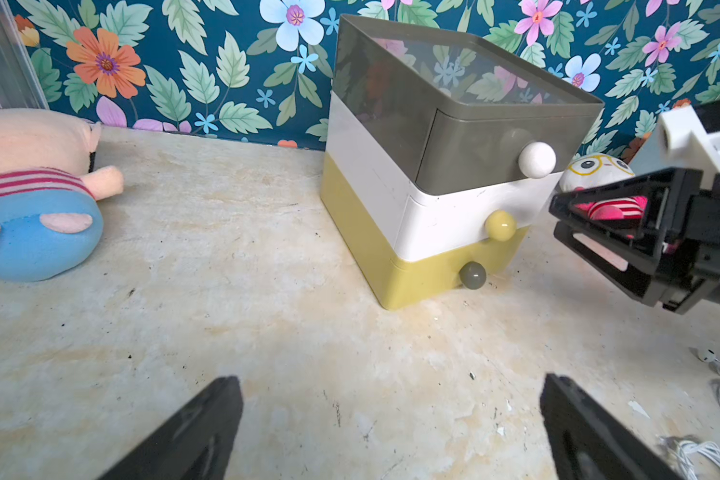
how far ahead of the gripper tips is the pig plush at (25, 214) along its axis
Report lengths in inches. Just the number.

6.3

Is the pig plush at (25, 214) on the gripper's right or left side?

left

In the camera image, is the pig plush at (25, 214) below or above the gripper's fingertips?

above

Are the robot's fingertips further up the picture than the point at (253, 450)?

yes

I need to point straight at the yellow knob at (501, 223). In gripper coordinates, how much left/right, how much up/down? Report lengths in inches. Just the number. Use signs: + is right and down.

+3.8, +2.4

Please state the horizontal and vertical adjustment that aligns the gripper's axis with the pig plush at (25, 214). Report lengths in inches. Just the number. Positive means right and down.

-11.4, +1.1

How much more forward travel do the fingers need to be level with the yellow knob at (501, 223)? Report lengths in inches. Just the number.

8.0

